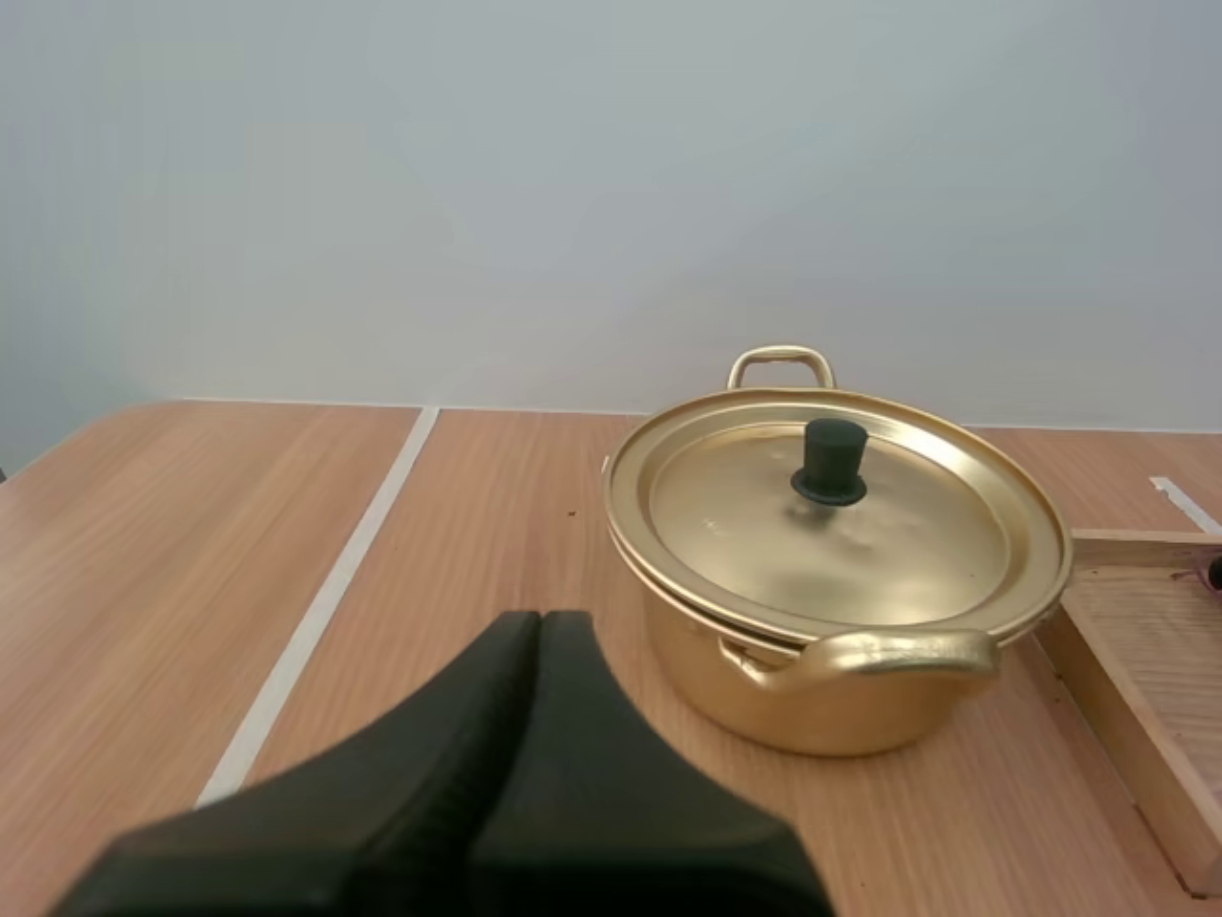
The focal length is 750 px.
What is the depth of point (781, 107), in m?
0.400
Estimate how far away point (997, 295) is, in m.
0.447
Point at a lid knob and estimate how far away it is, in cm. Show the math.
Position in the image: (835, 461)
Endpoints: (828, 505), (831, 419)
Apparent size = sqrt((831 - 828)^2 + (505 - 419)^2) = 86 px
Physical size ≈ 3.2 cm
Distance = focal length * physical size / apparent size = 750 * 3.2 / 86 = 27.9 cm
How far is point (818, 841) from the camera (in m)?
0.240
